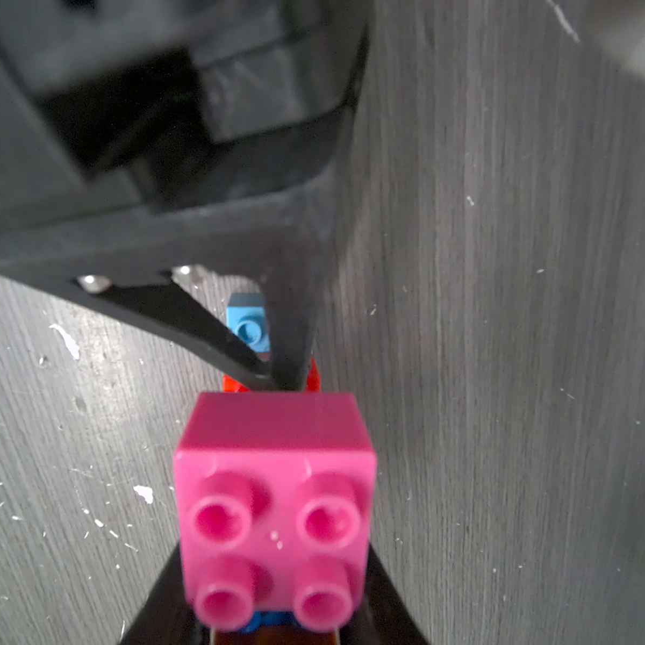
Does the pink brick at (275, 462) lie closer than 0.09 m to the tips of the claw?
yes
